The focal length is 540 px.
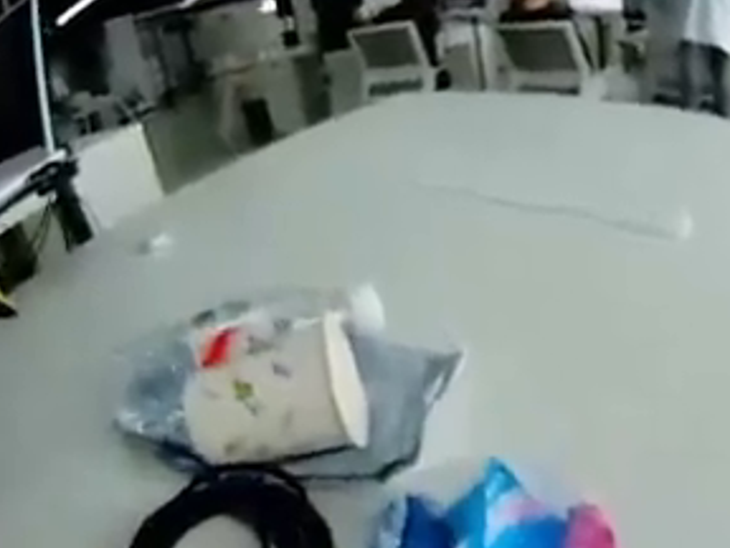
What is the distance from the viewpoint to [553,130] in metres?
0.794

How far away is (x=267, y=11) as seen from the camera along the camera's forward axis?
523.0 cm

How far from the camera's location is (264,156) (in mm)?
938

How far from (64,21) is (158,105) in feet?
4.540

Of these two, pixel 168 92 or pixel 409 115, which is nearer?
pixel 409 115

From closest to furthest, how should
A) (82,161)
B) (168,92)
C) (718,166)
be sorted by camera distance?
(718,166) → (82,161) → (168,92)

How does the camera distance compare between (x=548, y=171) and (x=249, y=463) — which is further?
(x=548, y=171)

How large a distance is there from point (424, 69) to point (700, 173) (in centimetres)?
269.7

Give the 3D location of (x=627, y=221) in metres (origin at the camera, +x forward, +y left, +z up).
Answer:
(0.476, -0.251, 0.060)

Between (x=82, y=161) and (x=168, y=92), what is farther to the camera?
(x=168, y=92)

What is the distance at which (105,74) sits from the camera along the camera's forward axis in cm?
462.3

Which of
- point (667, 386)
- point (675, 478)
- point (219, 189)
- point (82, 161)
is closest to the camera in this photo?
point (675, 478)

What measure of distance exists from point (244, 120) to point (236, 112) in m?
0.109

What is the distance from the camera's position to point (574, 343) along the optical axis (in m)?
0.330

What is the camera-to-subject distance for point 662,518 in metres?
0.204

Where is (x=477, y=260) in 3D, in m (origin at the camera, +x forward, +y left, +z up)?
(0.449, -0.095, 0.013)

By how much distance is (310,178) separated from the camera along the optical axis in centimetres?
74.9

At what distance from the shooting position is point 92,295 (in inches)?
22.06

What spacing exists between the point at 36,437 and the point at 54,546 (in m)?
0.126

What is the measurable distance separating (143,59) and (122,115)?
0.609 metres

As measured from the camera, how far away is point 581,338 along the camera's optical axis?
1.090 ft

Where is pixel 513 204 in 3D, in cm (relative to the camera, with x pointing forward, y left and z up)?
(54.6, -15.3, 7.7)

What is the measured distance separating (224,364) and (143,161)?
81.91 inches
